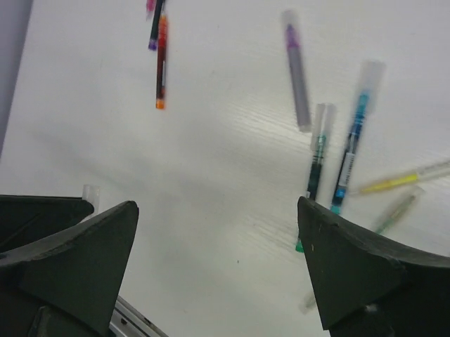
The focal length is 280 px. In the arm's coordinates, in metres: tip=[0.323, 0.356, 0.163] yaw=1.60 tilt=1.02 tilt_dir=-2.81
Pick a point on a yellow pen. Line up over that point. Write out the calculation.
Yellow pen: at (438, 170)
Going straight down, the gripper lands at: (283, 199)
Gap right in the picture ≈ 0.126 m
Gap up in the picture ≈ 0.022 m
Picture right, in the arm's axes = (cos(yaw), sin(yaw)) = (cos(1.60), sin(1.60)) = (-0.029, 1.000)
Picture up, in the arm's axes = (-sin(yaw), cos(yaw)) = (-1.000, -0.029)
Move = gap right × picture right + gap up × picture up = 0.126 × (-0.029, 1.000) + 0.022 × (-1.000, -0.029) = (-0.026, 0.125) m
New position = tip + move = (0.323, 0.356) + (-0.026, 0.125) = (0.297, 0.481) m
Distance to move = √((-0.026)² + 0.125²) = 0.128 m
Lined up before the move (within 0.02 m)? 0.128 ≥ 0.02, so no
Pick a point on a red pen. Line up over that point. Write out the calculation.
Red pen: at (163, 21)
Going straight down, the gripper lands at: (283, 199)
Gap right in the picture ≈ -0.138 m
Gap up in the picture ≈ 0.216 m
Picture right, in the arm's axes = (cos(yaw), sin(yaw)) = (cos(1.60), sin(1.60)) = (-0.029, 1.000)
Picture up, in the arm's axes = (-sin(yaw), cos(yaw)) = (-1.000, -0.029)
Move = gap right × picture right + gap up × picture up = -0.138 × (-0.029, 1.000) + 0.216 × (-1.000, -0.029) = (-0.212, -0.144) m
New position = tip + move = (0.323, 0.356) + (-0.212, -0.144) = (0.111, 0.212) m
Distance to move = √((-0.212)² + (-0.144)²) = 0.256 m
Lined up before the move (within 0.02 m)? 0.256 ≥ 0.02, so no
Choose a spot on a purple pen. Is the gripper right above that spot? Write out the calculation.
Purple pen: at (290, 17)
Going straight down, the gripper lands at: (283, 199)
Gap right in the picture ≈ 0.015 m
Gap up in the picture ≈ 0.177 m
Picture right, in the arm's axes = (cos(yaw), sin(yaw)) = (cos(1.60), sin(1.60)) = (-0.029, 1.000)
Picture up, in the arm's axes = (-sin(yaw), cos(yaw)) = (-1.000, -0.029)
Move = gap right × picture right + gap up × picture up = 0.015 × (-0.029, 1.000) + 0.177 × (-1.000, -0.029) = (-0.177, 0.010) m
New position = tip + move = (0.323, 0.356) + (-0.177, 0.010) = (0.146, 0.366) m
Distance to move = √((-0.177)² + 0.010²) = 0.177 m
Lined up (within 0.02 m)? 0.177 ≥ 0.02, so no
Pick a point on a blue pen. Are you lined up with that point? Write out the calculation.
Blue pen: at (373, 68)
Going straight down, the gripper lands at: (283, 199)
Gap right in the picture ≈ 0.084 m
Gap up in the picture ≈ 0.112 m
Picture right, in the arm's axes = (cos(yaw), sin(yaw)) = (cos(1.60), sin(1.60)) = (-0.029, 1.000)
Picture up, in the arm's axes = (-sin(yaw), cos(yaw)) = (-1.000, -0.029)
Move = gap right × picture right + gap up × picture up = 0.084 × (-0.029, 1.000) + 0.112 × (-1.000, -0.029) = (-0.114, 0.081) m
New position = tip + move = (0.323, 0.356) + (-0.114, 0.081) = (0.209, 0.437) m
Distance to move = √((-0.114)² + 0.081²) = 0.140 m
Lined up (within 0.02 m)? 0.140 ≥ 0.02, so no
